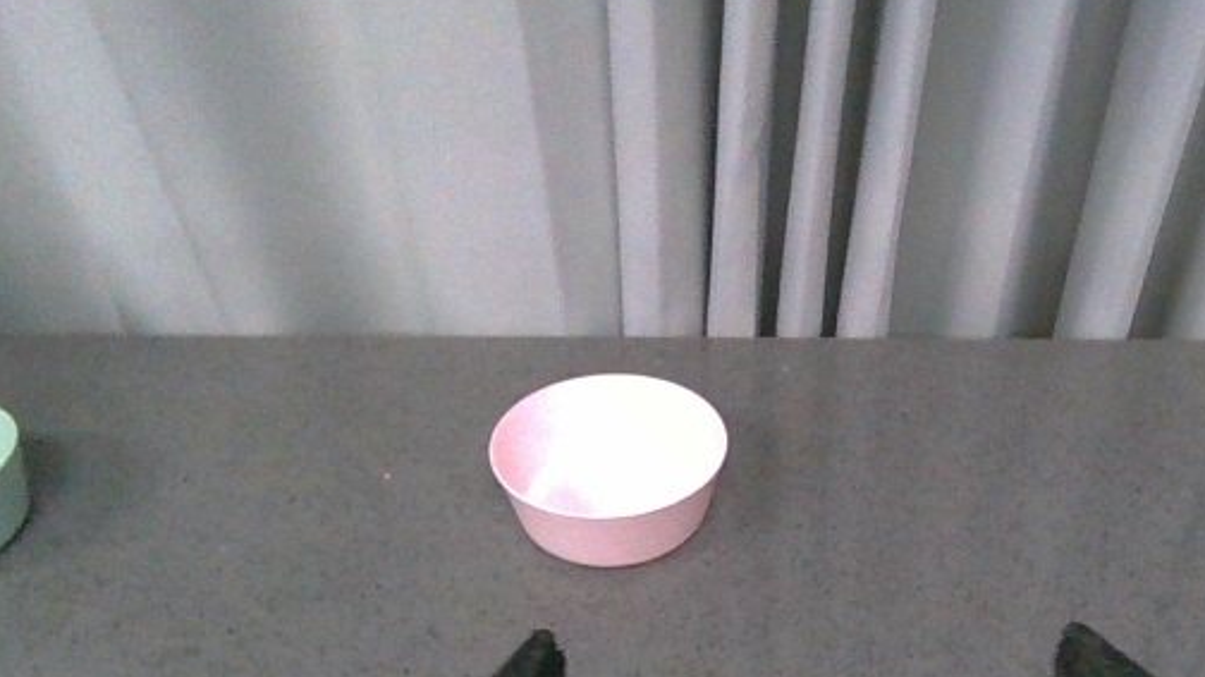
> The pink bowl at x=608, y=462 less wide than 70 mm? Reply YES or NO.
NO.
